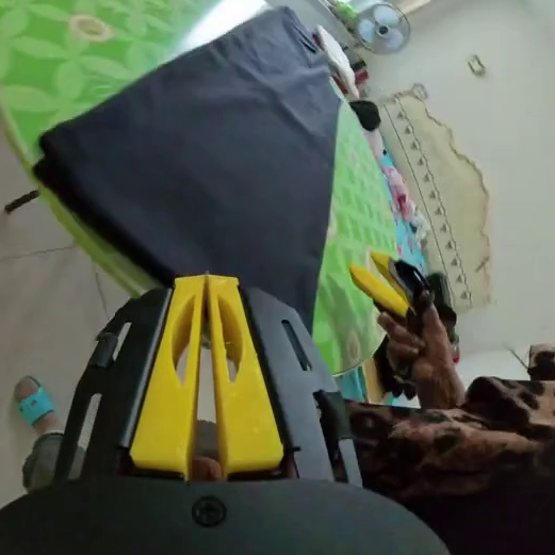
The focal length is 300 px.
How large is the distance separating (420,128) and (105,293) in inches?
129.61

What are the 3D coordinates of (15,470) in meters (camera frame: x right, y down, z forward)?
(-0.731, 0.591, 0.534)

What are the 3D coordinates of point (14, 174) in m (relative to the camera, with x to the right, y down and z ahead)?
(-0.900, -0.388, 0.742)

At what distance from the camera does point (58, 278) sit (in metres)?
0.829

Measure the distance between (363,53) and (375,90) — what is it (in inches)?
17.61

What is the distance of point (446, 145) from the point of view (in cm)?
275.1

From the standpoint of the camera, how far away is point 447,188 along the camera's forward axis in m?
2.851

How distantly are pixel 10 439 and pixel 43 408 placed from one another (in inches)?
5.82

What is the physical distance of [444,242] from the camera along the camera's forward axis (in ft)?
9.748

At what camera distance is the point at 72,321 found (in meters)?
0.846

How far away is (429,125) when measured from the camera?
2.786m

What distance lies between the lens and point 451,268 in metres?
2.980

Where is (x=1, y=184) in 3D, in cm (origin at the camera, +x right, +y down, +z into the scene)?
(-91.3, -33.8, 69.6)

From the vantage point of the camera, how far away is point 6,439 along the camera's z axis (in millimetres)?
542

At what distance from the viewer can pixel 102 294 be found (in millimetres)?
968

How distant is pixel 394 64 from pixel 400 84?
9.80 inches
